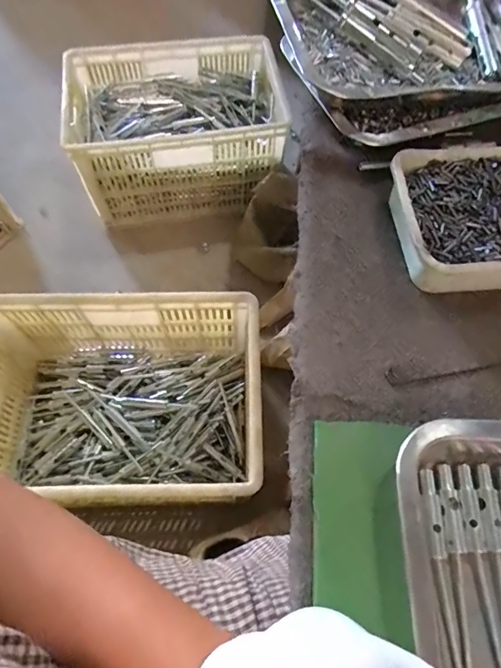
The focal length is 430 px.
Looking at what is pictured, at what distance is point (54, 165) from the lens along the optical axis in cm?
100.5

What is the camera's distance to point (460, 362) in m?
0.33

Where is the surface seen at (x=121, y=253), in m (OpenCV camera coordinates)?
(-0.344, -0.216, 1.147)

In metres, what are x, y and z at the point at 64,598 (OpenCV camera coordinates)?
(-0.108, 0.154, 0.249)

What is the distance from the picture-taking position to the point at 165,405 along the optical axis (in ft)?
2.57

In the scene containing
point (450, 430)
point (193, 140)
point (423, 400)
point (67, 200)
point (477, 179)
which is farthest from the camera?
point (67, 200)

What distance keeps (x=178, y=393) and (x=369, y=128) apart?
563mm

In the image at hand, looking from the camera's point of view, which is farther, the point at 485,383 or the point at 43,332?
the point at 43,332

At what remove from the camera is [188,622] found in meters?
0.26

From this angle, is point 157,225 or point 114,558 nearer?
point 114,558

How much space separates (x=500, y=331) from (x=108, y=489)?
498mm

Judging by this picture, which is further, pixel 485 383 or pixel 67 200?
pixel 67 200

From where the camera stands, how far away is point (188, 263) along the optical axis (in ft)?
3.52

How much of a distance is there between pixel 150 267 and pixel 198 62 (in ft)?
1.63

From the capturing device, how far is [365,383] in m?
0.32

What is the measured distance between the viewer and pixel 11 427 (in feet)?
2.54

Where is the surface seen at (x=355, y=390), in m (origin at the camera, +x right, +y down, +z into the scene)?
(0.077, 0.041, 0.314)

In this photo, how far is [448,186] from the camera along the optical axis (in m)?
0.36

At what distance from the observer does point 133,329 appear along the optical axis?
80.8 cm

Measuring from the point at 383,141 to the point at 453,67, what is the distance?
12.4 cm

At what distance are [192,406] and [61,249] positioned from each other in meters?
0.59

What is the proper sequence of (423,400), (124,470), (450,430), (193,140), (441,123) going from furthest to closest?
(193,140)
(124,470)
(441,123)
(423,400)
(450,430)

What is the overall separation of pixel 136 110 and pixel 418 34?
70.4 centimetres
